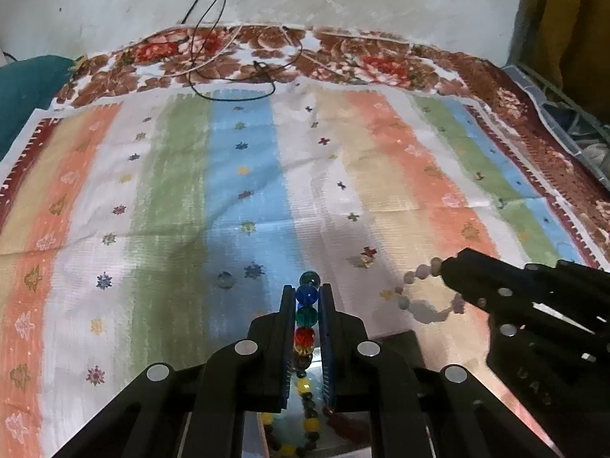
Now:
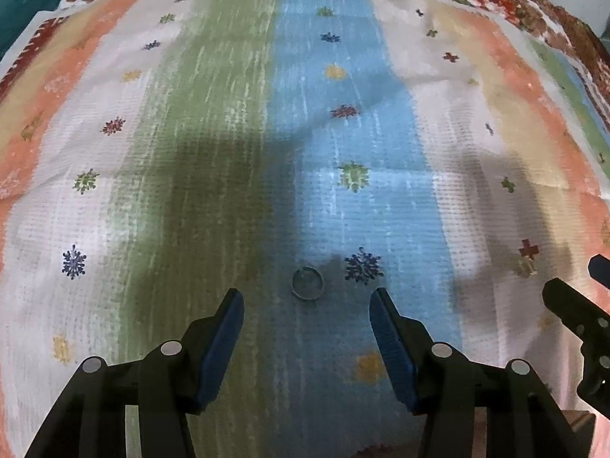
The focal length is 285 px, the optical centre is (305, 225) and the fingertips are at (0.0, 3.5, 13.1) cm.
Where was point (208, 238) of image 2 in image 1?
[178, 265]
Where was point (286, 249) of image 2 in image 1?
[215, 266]
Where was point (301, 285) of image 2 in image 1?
[222, 281]
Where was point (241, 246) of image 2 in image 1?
[193, 266]
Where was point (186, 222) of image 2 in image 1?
[166, 258]
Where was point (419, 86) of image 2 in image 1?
[294, 169]
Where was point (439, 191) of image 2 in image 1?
[298, 228]
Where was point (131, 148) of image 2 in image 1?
[132, 222]
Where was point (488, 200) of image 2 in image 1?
[333, 229]
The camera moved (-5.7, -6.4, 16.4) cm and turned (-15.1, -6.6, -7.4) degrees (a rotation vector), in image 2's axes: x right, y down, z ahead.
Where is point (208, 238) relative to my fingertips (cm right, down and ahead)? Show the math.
In image 1: (178, 265)
Lens distortion: small
Corrected for the turn = (178, 265) rotated by (15.1, 6.6, 7.4) degrees = (216, 175)
Shift in y = 175 − 238 = -63 px
Pixels from centre = 175 − 225 = -50 px
Depth = (focal length × move down − pixels from centre × move ahead) / shift = (285 × (-6.4) − (-50) × 16.4) / (-63) = (-1824 − (-820)) / (-63) = -1004 / (-63) = 15.9 cm
Right of the camera ≈ -5.6 cm
Down from the camera ≈ 0.8 cm
Offset = (right, down, depth) − fingertips = (-5.6, 0.8, 15.9) − (0.0, 3.5, 13.1) = (-5.6, -2.7, 2.8) cm
Would closing now pinch that exact spot? no
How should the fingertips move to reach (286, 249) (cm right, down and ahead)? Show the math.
In image 1: (215, 266)
Lens distortion: small
Corrected for the turn = (215, 266) rotated by (15.1, 6.6, 7.4) degrees = (250, 181)
Shift in y = 181 − 249 = -68 px
Pixels from centre = 181 − 225 = -44 px
Depth = (focal length × move down − pixels from centre × move ahead) / shift = (285 × (-6.4) − (-44) × 16.4) / (-68) = (-1824 − (-721.6)) / (-68) = -1102.4 / (-68) = 16.2 cm
Right of the camera = (x − centre x) × depth / focal length = (286 − 305) × 16.2 / 285 = -1.1 cm
Down from the camera = (y − centre y) × depth / focal length = (249 − 225) × 16.2 / 285 = 1.4 cm
Offset = (right, down, depth) − fingertips = (-1.1, 1.4, 16.2) − (0.0, 3.5, 13.1) = (-1.1, -2.1, 3.1) cm
Would closing now pinch that exact spot? no
